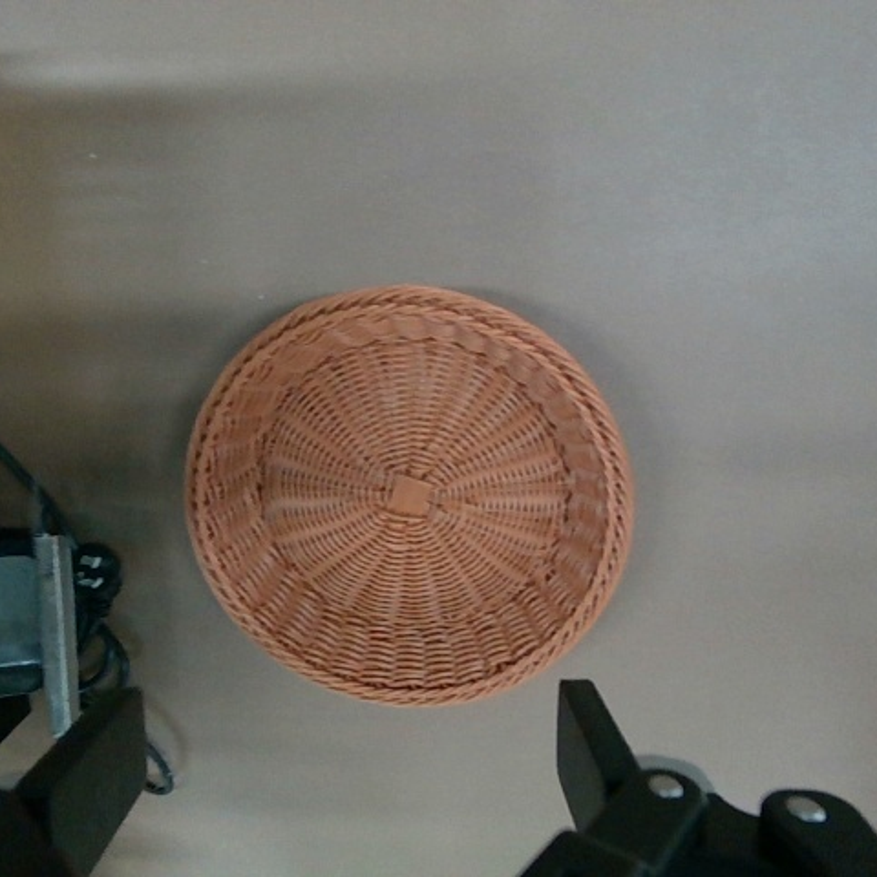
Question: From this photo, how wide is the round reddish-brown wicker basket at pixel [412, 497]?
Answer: ~28.8cm

